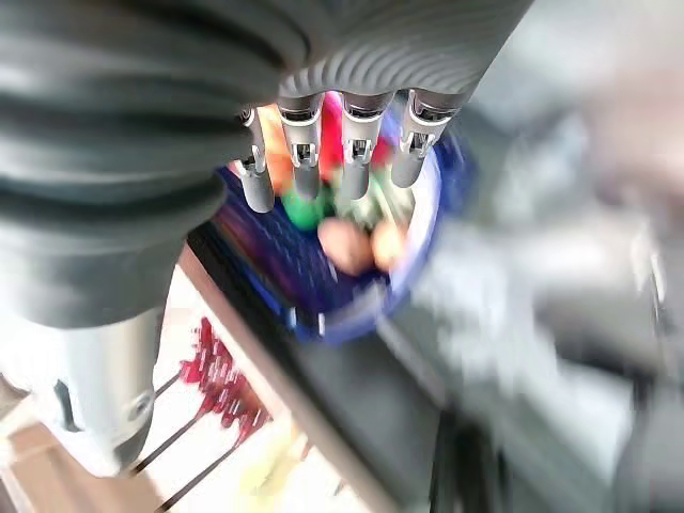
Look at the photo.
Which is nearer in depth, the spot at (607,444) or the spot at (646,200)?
The spot at (646,200).

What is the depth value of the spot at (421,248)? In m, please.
About 0.320 m.

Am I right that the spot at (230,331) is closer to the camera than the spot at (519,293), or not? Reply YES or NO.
YES.

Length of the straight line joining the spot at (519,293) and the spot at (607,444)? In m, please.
About 0.335 m.

